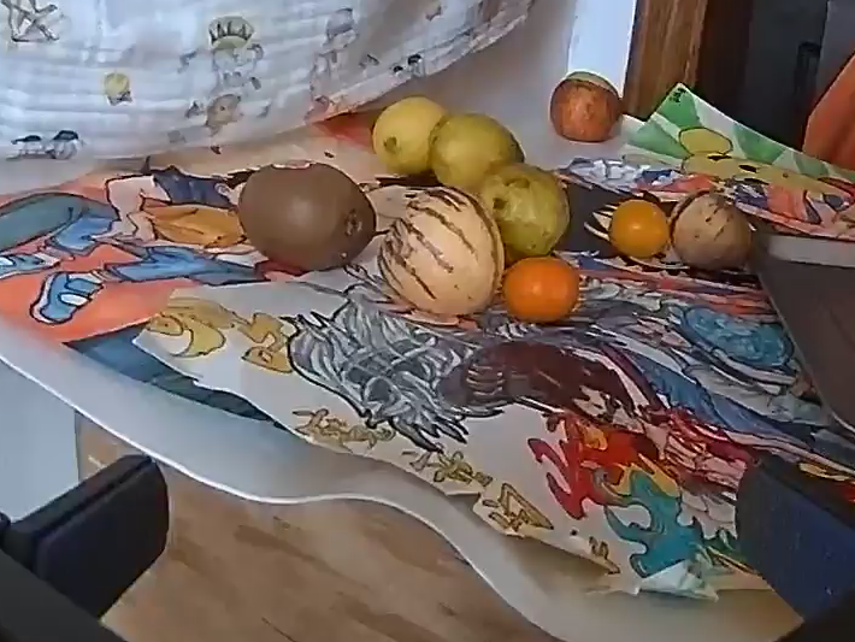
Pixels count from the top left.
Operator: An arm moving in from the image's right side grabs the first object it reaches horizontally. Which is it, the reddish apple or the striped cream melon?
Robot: the reddish apple
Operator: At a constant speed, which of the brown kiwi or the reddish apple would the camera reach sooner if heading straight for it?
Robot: the brown kiwi
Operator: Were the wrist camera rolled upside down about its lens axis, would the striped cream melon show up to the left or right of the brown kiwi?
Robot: left
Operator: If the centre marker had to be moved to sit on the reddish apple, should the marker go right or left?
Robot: right
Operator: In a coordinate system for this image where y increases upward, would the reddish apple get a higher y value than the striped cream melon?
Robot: yes
